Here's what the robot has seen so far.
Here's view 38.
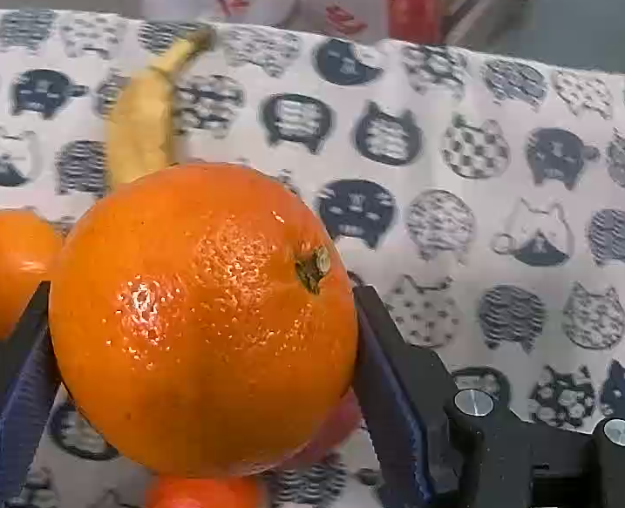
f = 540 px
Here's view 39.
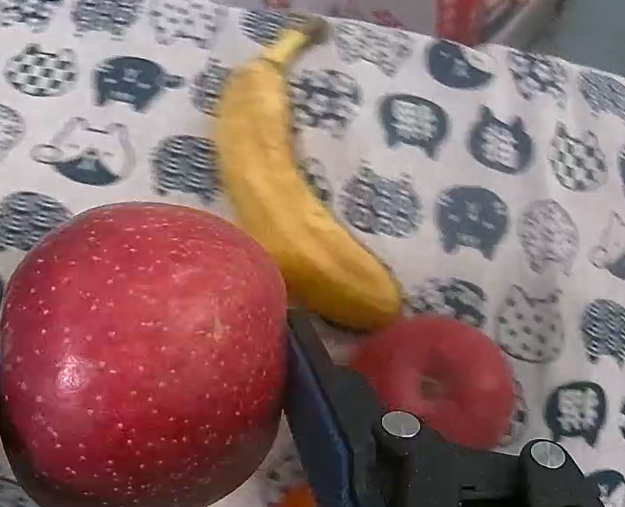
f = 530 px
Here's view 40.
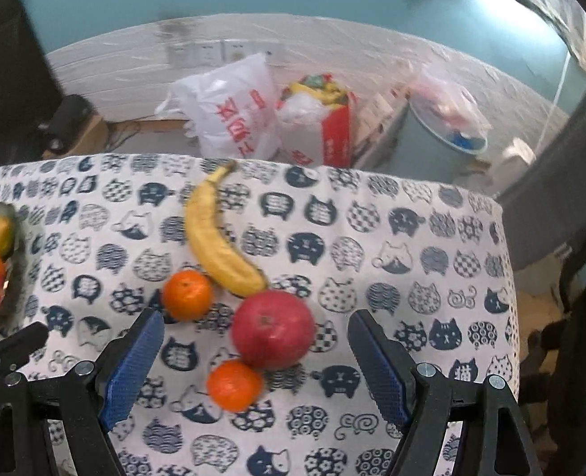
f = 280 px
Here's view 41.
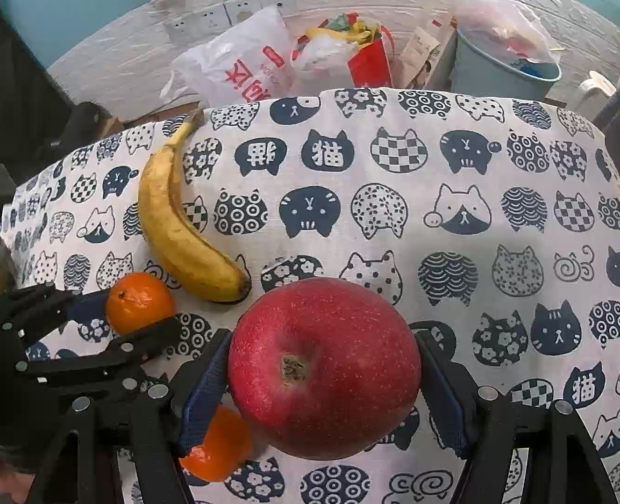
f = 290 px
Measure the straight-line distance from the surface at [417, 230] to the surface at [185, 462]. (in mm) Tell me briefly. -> Somewhere around 195 mm.
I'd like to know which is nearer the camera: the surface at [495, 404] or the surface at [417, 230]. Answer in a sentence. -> The surface at [495, 404] is nearer.
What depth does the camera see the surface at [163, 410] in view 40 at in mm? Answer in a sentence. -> The camera is 202 mm from the surface at [163, 410] in view 40.
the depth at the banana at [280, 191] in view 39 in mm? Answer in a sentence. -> It's 223 mm away.
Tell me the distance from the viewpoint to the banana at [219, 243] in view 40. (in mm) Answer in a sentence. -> It's 258 mm away.
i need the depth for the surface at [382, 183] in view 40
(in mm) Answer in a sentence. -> The camera is 317 mm from the surface at [382, 183] in view 40.
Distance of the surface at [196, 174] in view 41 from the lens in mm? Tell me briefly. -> About 208 mm.
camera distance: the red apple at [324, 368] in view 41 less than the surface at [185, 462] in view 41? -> yes
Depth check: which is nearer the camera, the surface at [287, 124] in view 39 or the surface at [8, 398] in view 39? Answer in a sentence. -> The surface at [8, 398] in view 39 is in front.
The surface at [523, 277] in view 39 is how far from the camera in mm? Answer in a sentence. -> The surface at [523, 277] in view 39 sits about 258 mm away.
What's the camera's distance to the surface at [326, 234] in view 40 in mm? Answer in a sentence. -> That's 299 mm.
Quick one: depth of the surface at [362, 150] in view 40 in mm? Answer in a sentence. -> The depth is 741 mm.
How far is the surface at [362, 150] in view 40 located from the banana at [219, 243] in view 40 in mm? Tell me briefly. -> Close to 609 mm.
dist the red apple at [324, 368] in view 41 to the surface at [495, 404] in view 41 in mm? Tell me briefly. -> roughly 52 mm
